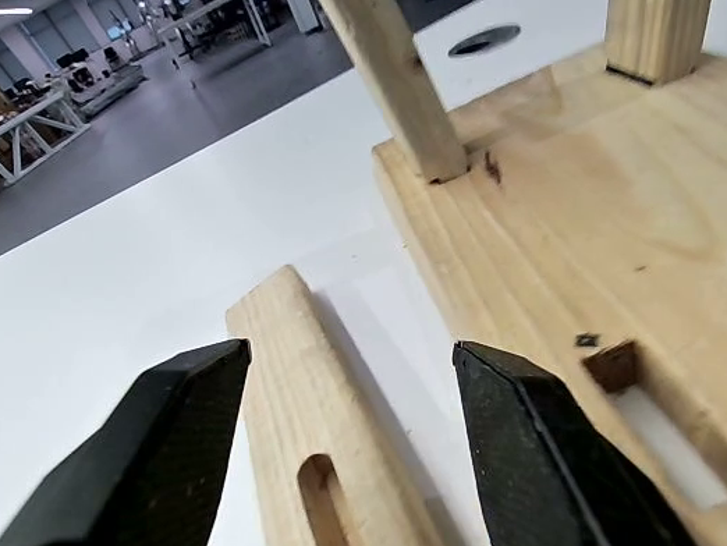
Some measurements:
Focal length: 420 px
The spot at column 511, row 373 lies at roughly 70 mm from the camera.
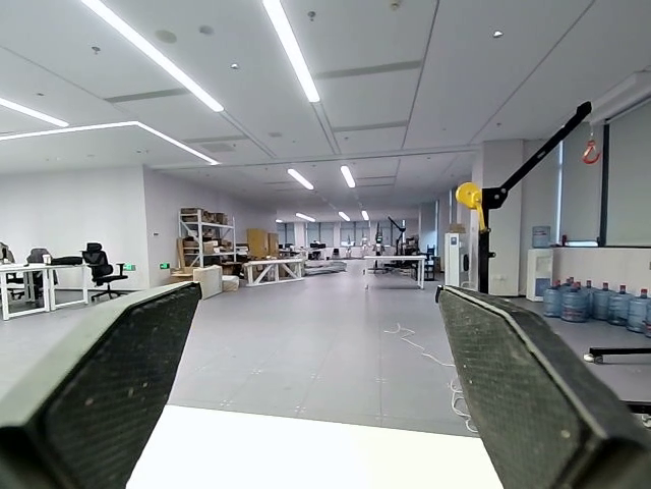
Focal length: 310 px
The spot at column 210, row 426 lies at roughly 462 mm from the camera.
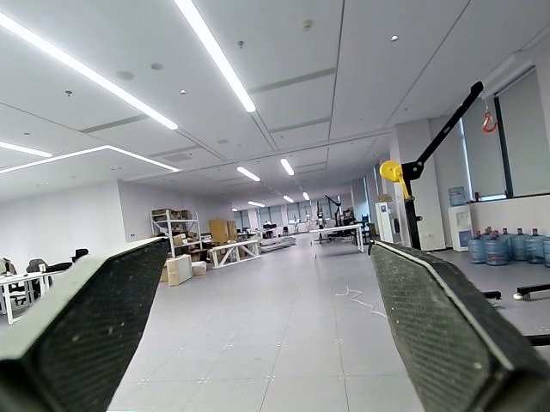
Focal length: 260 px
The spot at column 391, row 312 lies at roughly 84 mm from the camera.
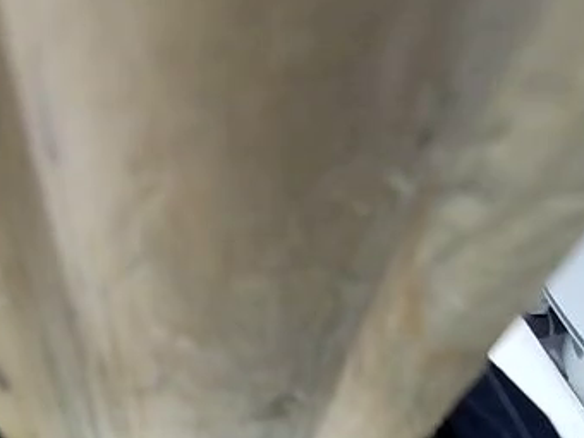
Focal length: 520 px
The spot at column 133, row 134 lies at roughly 41 mm from the camera.
